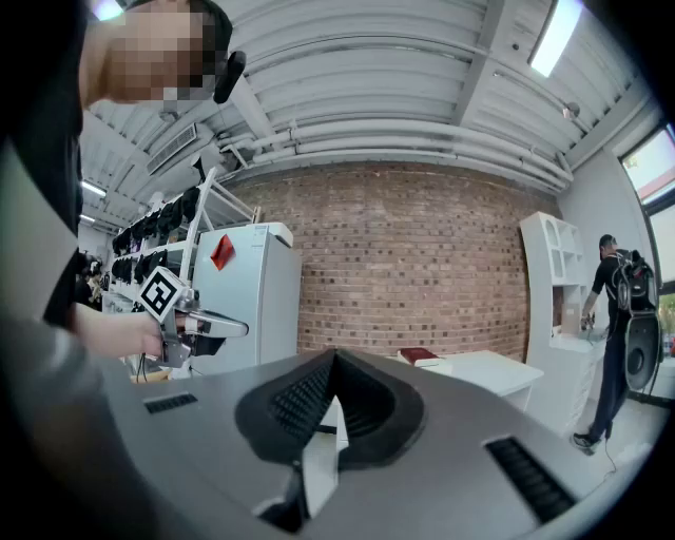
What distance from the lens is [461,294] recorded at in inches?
43.82

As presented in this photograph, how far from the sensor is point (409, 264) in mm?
1215

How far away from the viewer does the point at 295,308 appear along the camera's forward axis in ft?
3.79

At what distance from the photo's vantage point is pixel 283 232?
2.913 ft

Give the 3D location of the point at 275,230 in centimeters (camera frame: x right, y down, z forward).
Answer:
(-35.9, -22.2, 84.7)

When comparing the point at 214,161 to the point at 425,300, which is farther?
the point at 214,161

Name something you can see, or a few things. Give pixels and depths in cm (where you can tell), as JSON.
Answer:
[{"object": "desk", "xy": [490, 372]}, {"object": "book", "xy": [419, 355], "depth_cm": 81.8}]

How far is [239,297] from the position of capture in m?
0.69

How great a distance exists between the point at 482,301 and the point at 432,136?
1.57m

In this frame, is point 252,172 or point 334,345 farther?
point 252,172

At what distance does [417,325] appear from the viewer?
1.13m

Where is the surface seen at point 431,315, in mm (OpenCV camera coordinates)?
(729, 365, 1122)

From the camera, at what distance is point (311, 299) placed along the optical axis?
1.27 metres

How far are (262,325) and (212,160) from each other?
185.6cm

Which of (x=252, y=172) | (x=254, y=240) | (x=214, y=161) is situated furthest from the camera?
(x=252, y=172)

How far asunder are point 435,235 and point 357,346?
3.685 feet

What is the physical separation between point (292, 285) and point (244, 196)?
1323 millimetres

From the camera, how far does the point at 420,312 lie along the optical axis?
3.738 feet
